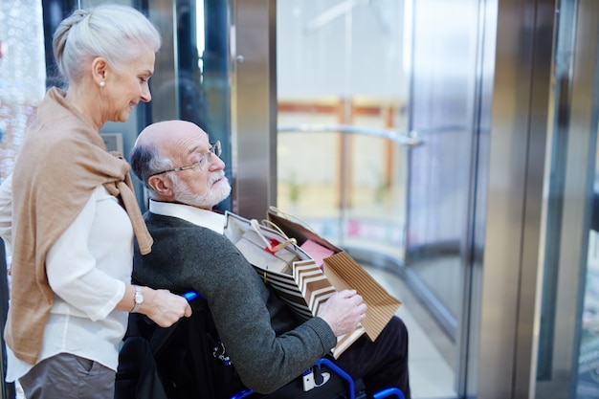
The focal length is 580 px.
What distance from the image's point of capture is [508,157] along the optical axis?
2.16 meters

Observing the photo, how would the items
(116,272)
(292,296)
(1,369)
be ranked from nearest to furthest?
(116,272) < (292,296) < (1,369)

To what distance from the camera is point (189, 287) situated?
1364 millimetres

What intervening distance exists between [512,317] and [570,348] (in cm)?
25

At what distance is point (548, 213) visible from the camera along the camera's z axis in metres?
2.17

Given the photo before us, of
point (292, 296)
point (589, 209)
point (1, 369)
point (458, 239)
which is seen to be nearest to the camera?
point (292, 296)

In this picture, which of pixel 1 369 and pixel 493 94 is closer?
pixel 1 369

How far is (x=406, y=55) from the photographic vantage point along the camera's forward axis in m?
3.88

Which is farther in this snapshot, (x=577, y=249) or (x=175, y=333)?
(x=577, y=249)

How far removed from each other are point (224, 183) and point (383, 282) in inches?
104

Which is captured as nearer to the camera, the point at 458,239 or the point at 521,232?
the point at 521,232

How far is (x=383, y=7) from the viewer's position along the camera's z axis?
13.7ft

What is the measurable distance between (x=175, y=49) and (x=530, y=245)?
148 centimetres

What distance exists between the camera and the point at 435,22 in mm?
3363

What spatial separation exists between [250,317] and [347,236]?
3.44m

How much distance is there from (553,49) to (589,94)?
204 mm

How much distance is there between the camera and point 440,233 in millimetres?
3400

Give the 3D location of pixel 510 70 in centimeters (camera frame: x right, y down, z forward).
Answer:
(77, -47, 210)

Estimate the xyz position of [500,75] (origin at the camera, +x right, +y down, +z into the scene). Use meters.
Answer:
(0.73, -0.45, 2.10)

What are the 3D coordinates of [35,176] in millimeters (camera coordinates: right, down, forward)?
(-492, -43, 1081)

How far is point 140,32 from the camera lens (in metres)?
1.22

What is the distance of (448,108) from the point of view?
3158 mm

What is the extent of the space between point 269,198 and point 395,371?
721 mm
